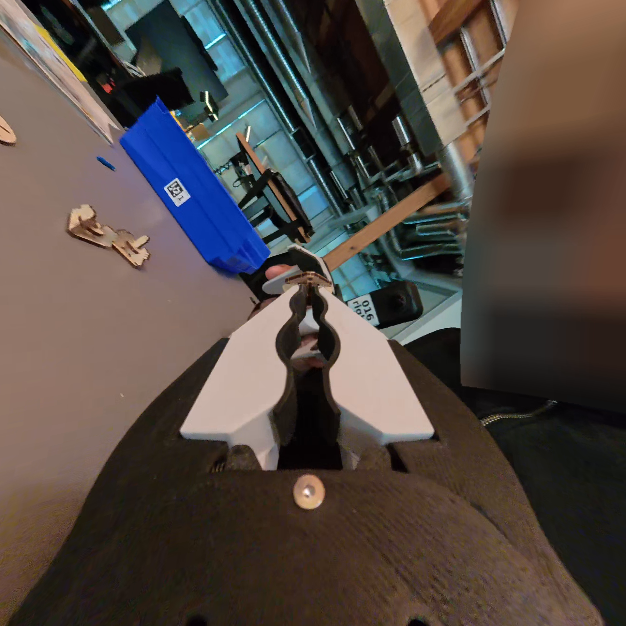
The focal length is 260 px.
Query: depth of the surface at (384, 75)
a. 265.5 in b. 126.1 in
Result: b
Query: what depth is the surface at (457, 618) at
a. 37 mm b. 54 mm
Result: a
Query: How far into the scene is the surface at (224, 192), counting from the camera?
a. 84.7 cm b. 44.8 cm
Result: b
